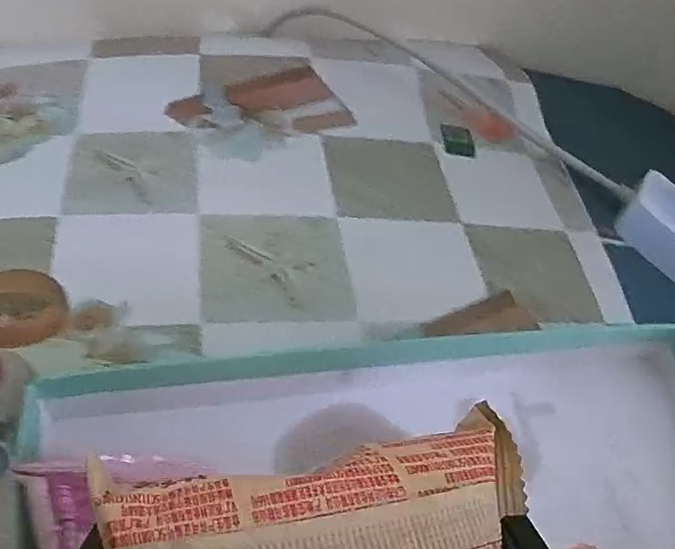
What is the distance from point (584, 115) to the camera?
0.420 meters

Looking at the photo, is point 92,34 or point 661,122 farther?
point 661,122

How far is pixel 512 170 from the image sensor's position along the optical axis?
35.3 cm

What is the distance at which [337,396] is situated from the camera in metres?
0.234

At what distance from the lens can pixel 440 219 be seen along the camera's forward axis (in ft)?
1.024

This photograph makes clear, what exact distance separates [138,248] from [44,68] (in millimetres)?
159

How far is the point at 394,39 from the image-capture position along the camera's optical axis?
1.288 ft

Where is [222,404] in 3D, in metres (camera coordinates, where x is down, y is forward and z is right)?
(0.048, 0.219, -0.043)

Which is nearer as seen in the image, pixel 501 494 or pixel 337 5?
pixel 501 494

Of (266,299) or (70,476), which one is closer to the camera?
(70,476)

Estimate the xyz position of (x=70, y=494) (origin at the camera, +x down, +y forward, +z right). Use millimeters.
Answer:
(61, 153, -76)

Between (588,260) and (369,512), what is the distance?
26.5 cm

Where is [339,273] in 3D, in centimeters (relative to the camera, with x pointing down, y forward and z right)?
(0.0, 27.6, 0.1)

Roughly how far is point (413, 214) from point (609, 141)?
0.199m

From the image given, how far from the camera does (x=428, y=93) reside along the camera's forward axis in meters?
0.372

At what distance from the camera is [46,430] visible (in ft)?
0.621

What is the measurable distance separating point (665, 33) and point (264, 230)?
38.4 cm

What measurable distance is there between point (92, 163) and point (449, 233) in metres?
0.185

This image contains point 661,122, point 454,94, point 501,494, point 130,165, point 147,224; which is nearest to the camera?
point 501,494

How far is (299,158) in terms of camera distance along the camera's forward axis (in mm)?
318

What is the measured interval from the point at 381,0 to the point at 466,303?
0.225m

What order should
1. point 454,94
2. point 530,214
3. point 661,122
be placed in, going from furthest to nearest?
point 661,122 > point 454,94 > point 530,214

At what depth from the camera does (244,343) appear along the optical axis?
24.4cm
